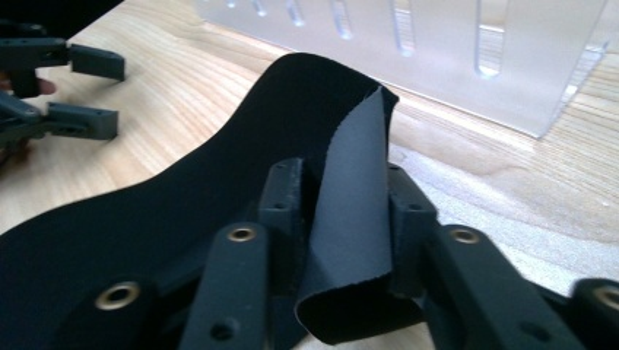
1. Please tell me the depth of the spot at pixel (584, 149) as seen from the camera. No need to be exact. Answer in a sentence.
The distance between the lens and the spot at pixel (584, 149) is 133 millimeters.
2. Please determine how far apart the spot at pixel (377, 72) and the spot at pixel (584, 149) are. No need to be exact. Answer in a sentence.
Between the spot at pixel (377, 72) and the spot at pixel (584, 149), the distance is 106 millimeters.
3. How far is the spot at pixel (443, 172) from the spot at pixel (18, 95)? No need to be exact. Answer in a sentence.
distance from the spot at pixel (443, 172) to the spot at pixel (18, 95) is roughly 323 millimeters
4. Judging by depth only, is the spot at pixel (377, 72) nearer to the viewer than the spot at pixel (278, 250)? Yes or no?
No.
